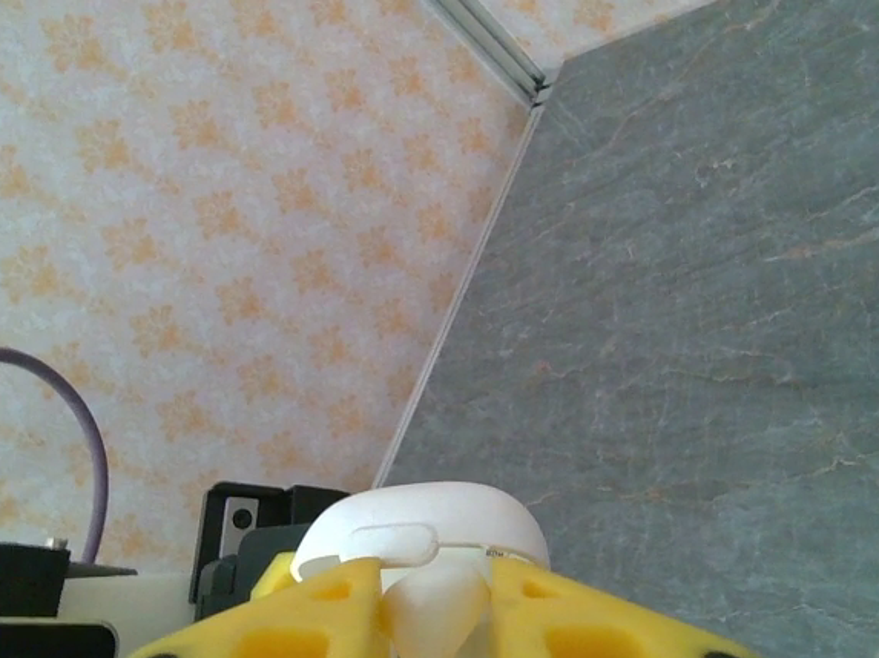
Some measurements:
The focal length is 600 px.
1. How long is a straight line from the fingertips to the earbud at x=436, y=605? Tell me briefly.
The straight-line distance between the gripper tips and the earbud at x=436, y=605 is 0.4 cm.
